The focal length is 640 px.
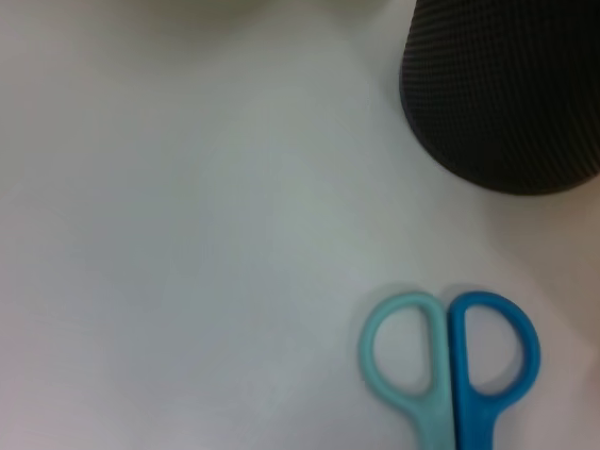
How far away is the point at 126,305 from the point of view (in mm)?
199

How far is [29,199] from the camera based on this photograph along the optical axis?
0.210 metres

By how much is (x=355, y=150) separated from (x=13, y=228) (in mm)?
112

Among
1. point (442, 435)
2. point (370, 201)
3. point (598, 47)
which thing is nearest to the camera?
point (598, 47)

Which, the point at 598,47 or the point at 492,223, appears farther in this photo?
the point at 492,223

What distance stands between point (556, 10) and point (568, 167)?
7.1 cm

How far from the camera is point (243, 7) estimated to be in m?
0.228

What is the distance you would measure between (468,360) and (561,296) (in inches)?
1.37

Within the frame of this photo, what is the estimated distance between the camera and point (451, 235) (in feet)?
0.664

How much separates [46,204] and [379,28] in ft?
0.413

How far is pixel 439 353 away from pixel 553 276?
0.043 meters

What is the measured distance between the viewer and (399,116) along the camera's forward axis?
21.4 centimetres

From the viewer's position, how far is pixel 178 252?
0.203 meters

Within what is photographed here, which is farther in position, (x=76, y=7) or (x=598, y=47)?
(x=76, y=7)

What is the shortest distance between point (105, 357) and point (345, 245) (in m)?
0.080

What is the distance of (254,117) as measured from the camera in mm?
216

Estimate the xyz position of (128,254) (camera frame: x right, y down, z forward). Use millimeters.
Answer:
(-54, 9, 204)

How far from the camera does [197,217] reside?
206mm

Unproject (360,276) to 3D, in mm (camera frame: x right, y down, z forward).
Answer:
(19, 16, 200)

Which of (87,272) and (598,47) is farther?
(87,272)

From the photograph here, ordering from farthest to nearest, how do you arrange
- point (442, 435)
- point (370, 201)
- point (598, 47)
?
point (370, 201) > point (442, 435) > point (598, 47)

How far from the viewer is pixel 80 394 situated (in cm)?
19.2

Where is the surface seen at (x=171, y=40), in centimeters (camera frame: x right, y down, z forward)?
(-4.4, -6.4, 22.5)
